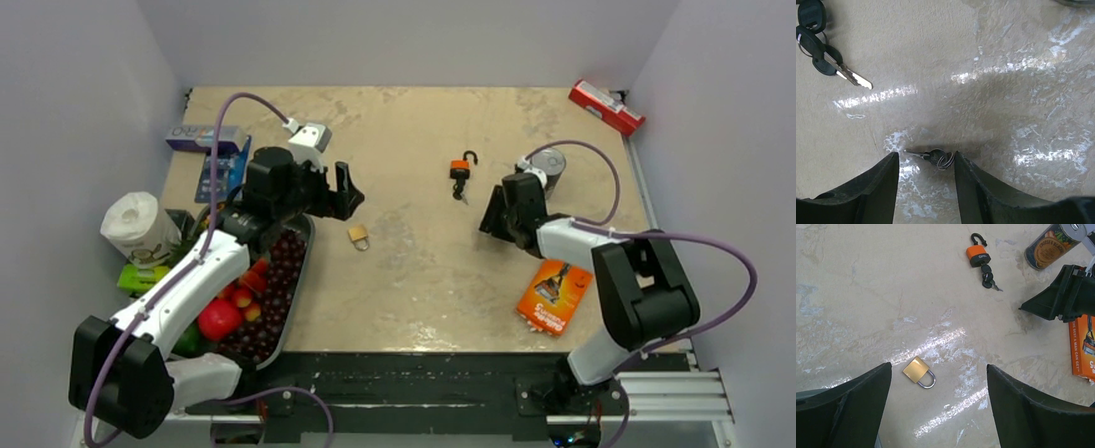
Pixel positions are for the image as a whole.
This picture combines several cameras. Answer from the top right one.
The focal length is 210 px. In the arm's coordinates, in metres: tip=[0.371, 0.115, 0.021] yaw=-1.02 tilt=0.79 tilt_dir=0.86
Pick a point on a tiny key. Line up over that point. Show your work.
Tiny key: at (937, 158)
Going straight down, the gripper lands at: (929, 154)
Error right in the image ≈ 0.006 m
Error up in the image ≈ -0.002 m
Image right, in the arm's axes = (cos(yaw), sin(yaw)) = (cos(-1.02), sin(-1.02)) = (0.523, -0.852)
Image up, in the arm's axes = (-sin(yaw), cos(yaw)) = (0.852, 0.523)
Move = error right × image right + error up × image up = 0.006 × (0.523, -0.852) + (-0.002) × (0.852, 0.523) = (0.001, -0.006) m
Target = tip + move = (0.371, 0.115) + (0.001, -0.006) = (0.372, 0.109) m
Length of the move = √(0.001² + (-0.006)²) = 0.006 m
Lined up to begin with (within 0.02 m)? 0.006 < 0.02, so yes
